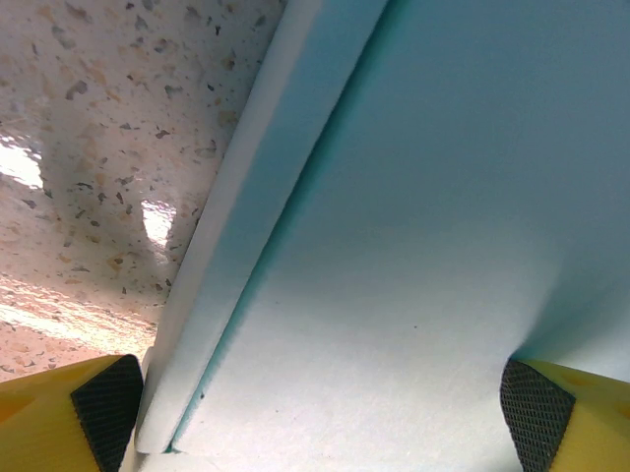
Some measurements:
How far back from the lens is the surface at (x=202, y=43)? 7.5 centimetres
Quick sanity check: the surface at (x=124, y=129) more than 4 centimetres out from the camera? yep
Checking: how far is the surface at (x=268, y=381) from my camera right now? 7.9 centimetres
